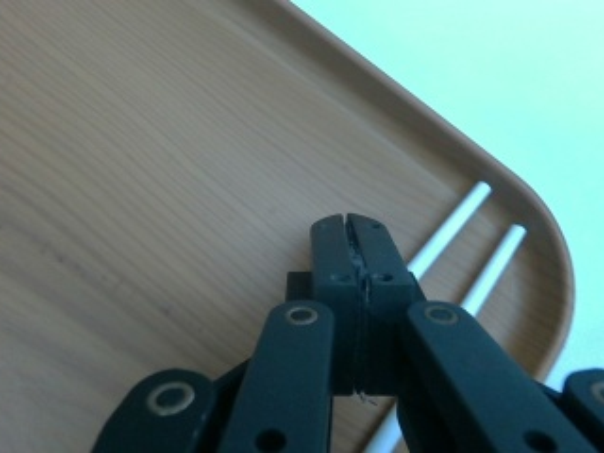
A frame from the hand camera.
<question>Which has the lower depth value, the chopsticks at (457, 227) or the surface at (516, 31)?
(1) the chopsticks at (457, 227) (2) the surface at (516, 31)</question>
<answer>1</answer>
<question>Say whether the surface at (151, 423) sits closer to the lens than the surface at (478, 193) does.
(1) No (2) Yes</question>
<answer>2</answer>
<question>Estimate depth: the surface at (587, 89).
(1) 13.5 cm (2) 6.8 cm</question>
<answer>1</answer>
